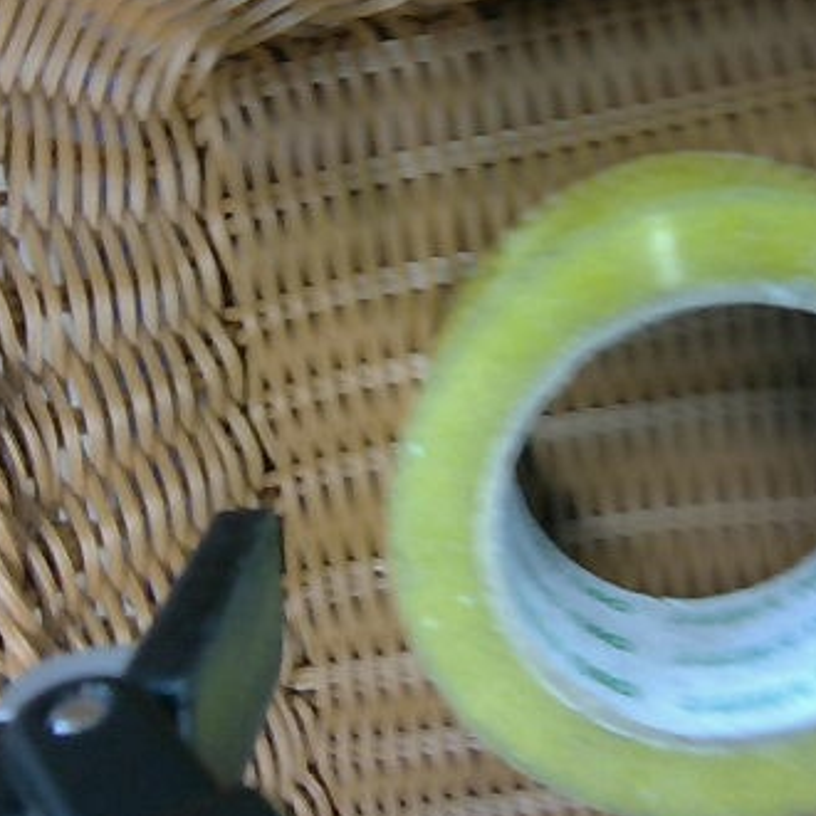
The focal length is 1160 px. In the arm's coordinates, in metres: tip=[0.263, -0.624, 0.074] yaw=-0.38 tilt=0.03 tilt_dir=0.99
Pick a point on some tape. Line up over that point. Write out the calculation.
Tape: at (767, 703)
Spot straight below the gripper: (601, 394)
Gap right in the image ~ 0.026 m
Gap up in the image ~ -0.043 m
Image right, in the arm's axes = (cos(yaw), sin(yaw)) = (cos(-0.38), sin(-0.38)) = (0.929, -0.371)
Image up, in the arm's axes = (-sin(yaw), cos(yaw)) = (0.371, 0.929)
Move = gap right * image right + gap up * image up = 0.026 * (0.929, -0.371) + (-0.043) * (0.371, 0.929) = (0.008, -0.050) m
New position = tip + move = (0.263, -0.624) + (0.008, -0.050) = (0.271, -0.674) m
Distance to move = sqrt(0.008**2 + (-0.050)**2) = 0.051 m
Already lined up (within 0.02 m)? 0.051 >= 0.02, so no
